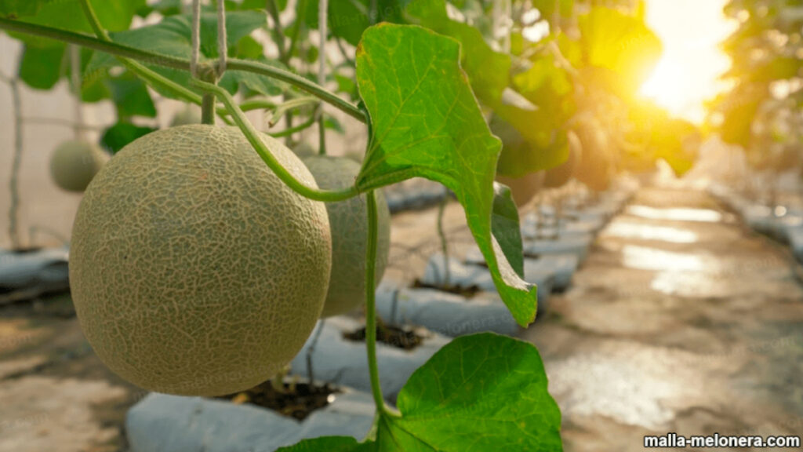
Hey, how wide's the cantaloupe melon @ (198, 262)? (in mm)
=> About 154mm, judging by the image.
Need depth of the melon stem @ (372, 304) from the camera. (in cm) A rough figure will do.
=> 46cm.
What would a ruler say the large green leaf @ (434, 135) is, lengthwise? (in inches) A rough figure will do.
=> It measures roughly 6in.
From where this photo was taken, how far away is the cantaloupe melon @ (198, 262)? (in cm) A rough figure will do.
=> The cantaloupe melon @ (198, 262) sits about 45cm away.
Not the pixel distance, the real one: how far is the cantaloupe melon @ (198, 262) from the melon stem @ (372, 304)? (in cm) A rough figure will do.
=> About 10cm apart.
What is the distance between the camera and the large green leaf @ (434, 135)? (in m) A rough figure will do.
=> Approximately 0.39m.
